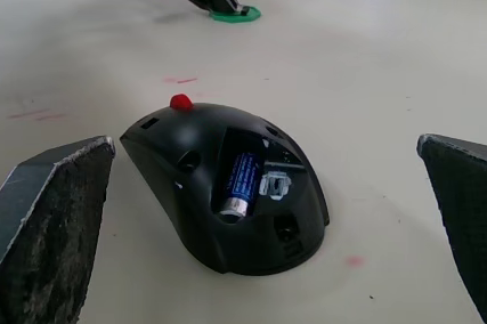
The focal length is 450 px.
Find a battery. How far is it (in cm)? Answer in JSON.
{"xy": [244, 176], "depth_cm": 17.5}
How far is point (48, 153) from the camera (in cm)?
7.8
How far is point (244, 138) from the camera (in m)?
0.188
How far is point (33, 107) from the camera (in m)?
0.274
